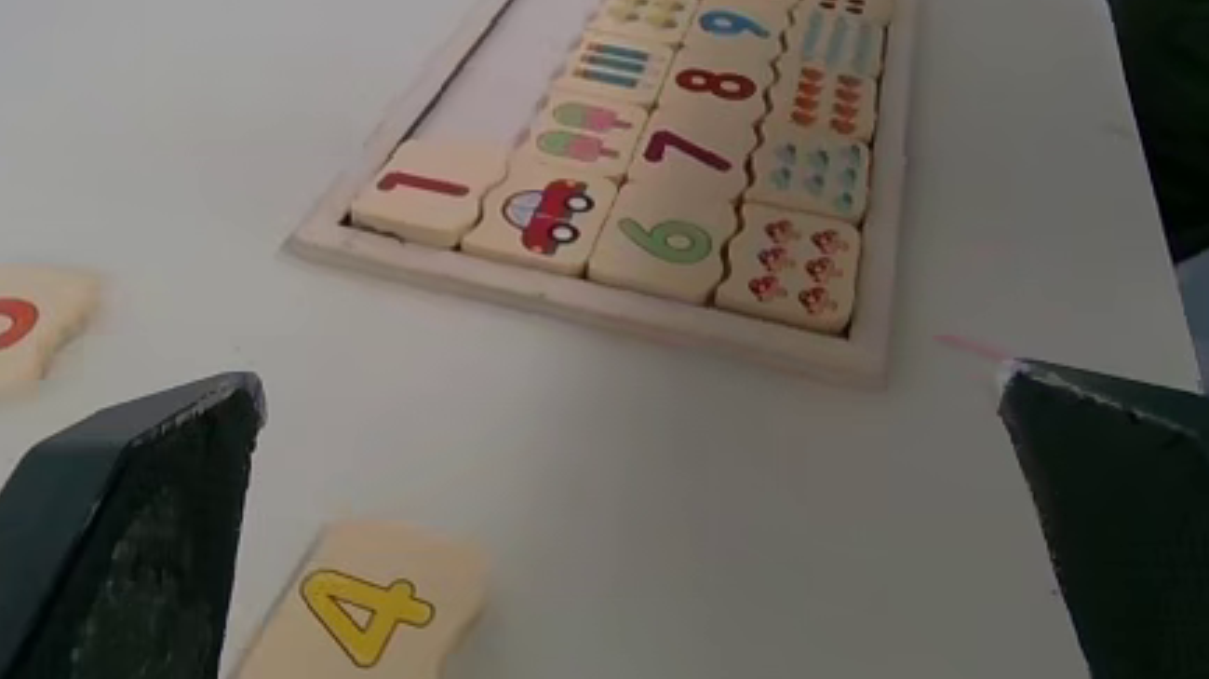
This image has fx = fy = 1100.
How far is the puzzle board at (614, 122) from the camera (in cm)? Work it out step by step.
Physical size ≈ 12.8 cm
Edges: (419, 79), (904, 187)
Apparent size = √((904 − 419)² + (187 − 79)²) = 497 px
Distance from the camera = focal length × physical size / apparent size = 1100 × 12.8 / 497 = 28.3 cm
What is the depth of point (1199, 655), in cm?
7.3
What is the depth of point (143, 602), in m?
0.072
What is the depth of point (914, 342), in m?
0.228
